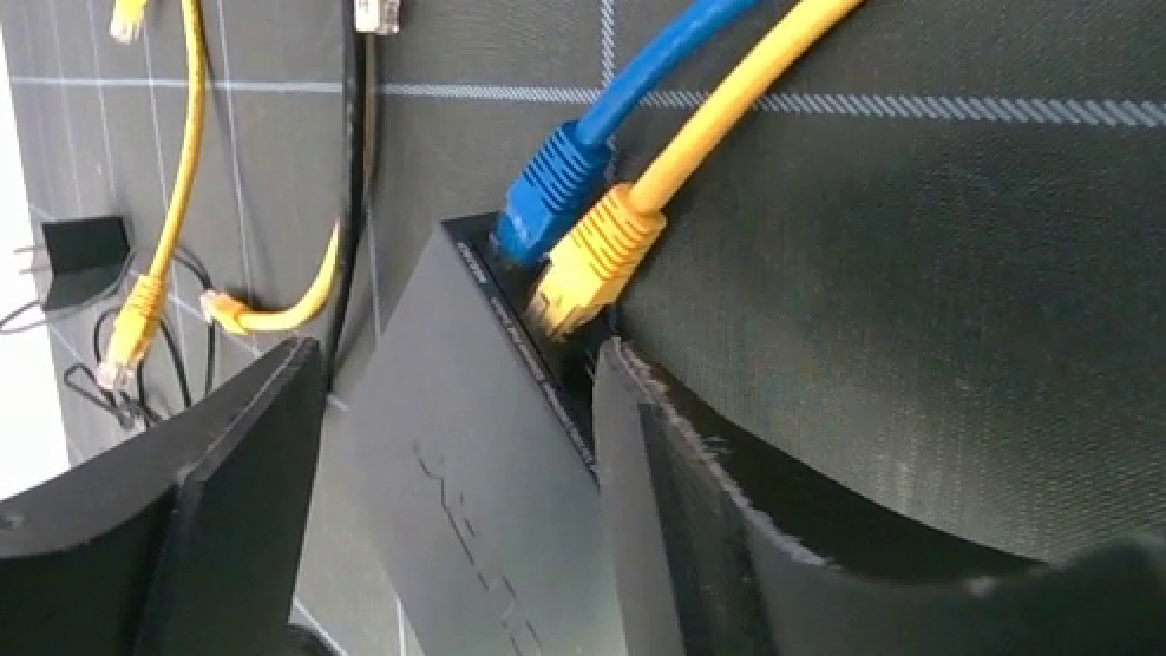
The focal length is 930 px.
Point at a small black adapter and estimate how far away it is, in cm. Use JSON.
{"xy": [83, 256], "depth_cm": 51.3}
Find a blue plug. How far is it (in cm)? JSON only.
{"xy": [546, 199], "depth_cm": 18.0}
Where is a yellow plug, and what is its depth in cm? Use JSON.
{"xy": [593, 260], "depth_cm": 17.2}
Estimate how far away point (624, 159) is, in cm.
18.2
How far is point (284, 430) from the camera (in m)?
0.117
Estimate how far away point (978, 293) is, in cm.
12.9
